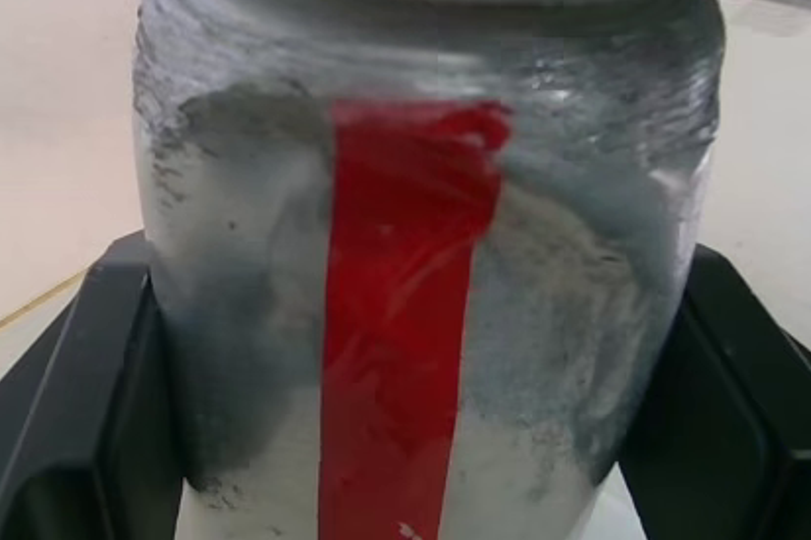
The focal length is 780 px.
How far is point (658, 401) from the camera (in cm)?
7.3
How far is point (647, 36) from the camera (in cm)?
5.7
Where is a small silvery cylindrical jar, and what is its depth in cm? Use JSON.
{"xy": [427, 65], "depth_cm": 5.5}
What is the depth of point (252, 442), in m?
0.071
